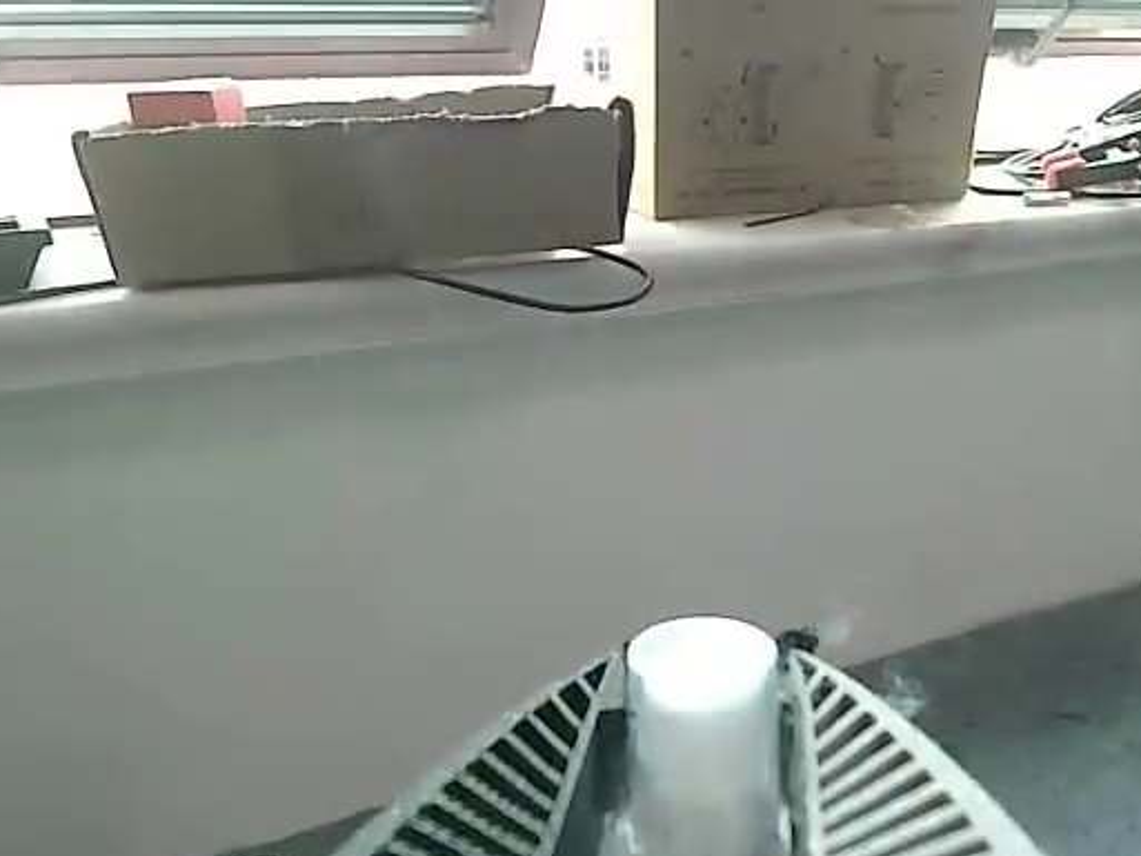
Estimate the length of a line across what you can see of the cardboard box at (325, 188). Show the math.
True span ≈ 17.9 cm
Endpoints: (95, 208), (622, 163)
Apparent span = √((622 − 95)² + (208 − 163)²) = 529 px
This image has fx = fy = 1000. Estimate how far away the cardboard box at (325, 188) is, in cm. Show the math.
Depth = focal length × true span ÷ apparent span = 1000 × 17.9 ÷ 529 = 33.8 cm
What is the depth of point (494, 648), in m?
0.49
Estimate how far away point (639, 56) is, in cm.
46.0
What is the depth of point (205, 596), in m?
0.42
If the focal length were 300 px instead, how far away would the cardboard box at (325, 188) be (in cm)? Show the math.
Depth = focal length × true span ÷ apparent span = 300 × 17.9 ÷ 529 = 10.2 cm
